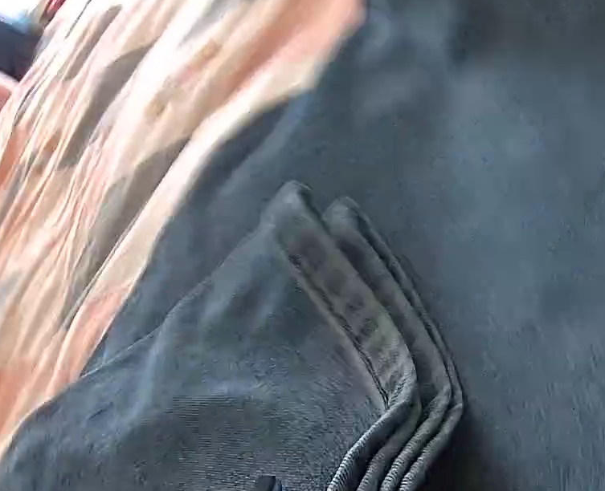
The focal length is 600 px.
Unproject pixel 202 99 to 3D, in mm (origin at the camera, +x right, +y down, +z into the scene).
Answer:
(-71, -105, 416)

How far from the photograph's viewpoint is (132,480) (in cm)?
17.8

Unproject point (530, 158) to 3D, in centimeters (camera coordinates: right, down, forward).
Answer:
(6.8, -2.9, 17.3)

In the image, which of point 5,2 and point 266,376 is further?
point 5,2

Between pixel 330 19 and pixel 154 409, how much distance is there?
0.259 m

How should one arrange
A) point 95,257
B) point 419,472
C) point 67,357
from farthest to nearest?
point 95,257 → point 67,357 → point 419,472

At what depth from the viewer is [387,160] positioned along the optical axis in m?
0.218

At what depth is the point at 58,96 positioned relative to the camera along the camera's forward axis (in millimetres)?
844

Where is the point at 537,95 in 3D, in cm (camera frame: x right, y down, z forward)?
(7.4, -5.1, 18.0)

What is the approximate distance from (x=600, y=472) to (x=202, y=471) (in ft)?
0.360

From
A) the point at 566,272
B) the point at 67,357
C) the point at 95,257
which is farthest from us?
the point at 95,257

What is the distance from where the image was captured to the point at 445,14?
219mm

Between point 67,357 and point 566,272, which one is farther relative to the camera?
point 67,357

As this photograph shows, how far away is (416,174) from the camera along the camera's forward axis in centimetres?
20.6

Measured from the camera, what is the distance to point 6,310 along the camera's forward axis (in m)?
0.563

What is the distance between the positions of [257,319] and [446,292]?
0.057m

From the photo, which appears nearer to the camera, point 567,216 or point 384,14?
point 567,216

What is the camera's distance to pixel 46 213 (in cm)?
62.3

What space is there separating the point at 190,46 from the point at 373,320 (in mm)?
387

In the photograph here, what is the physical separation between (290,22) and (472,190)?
0.818 feet

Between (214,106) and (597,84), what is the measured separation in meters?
0.285

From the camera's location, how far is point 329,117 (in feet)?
0.820

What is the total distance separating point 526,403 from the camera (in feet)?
0.452
